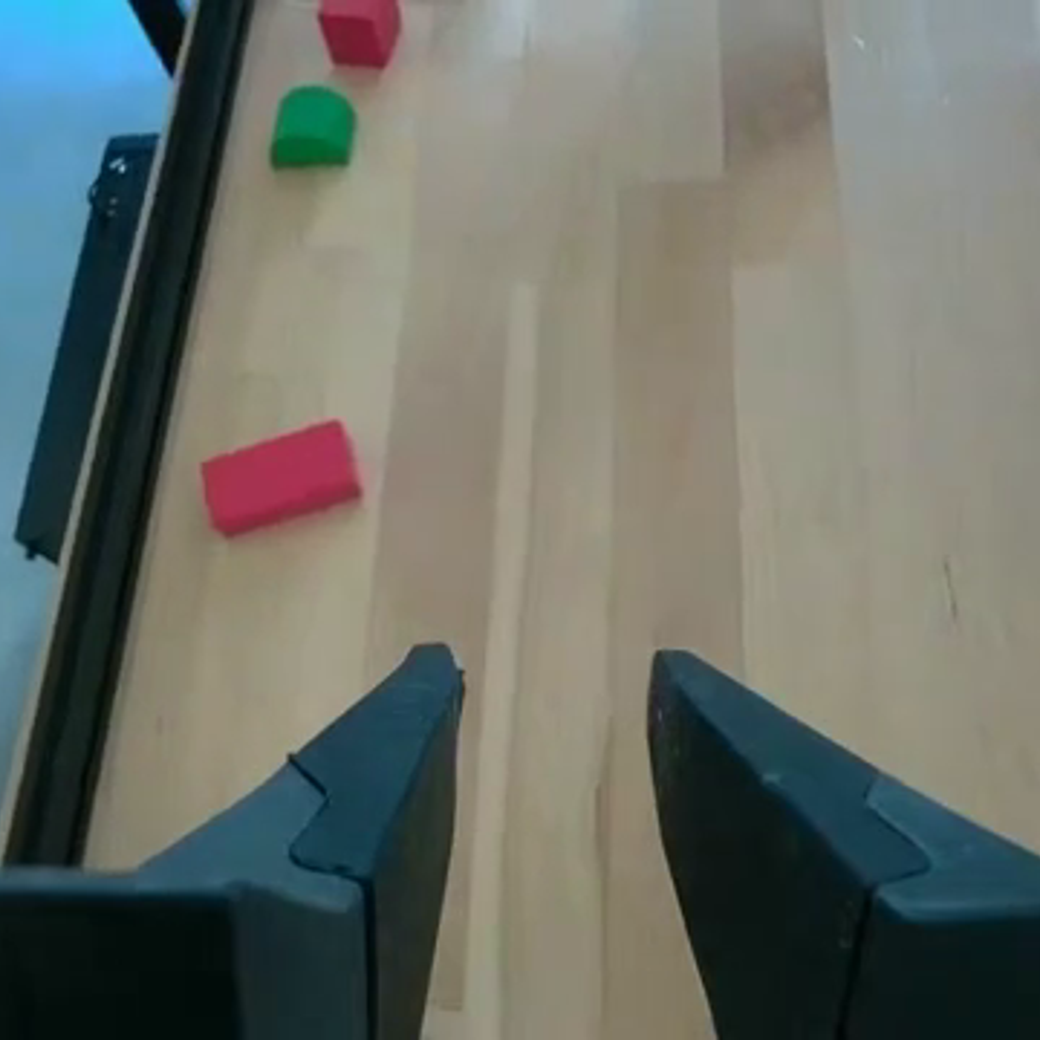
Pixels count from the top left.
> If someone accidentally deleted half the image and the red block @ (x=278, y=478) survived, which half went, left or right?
Right.
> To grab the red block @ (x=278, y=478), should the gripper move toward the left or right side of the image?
Left.
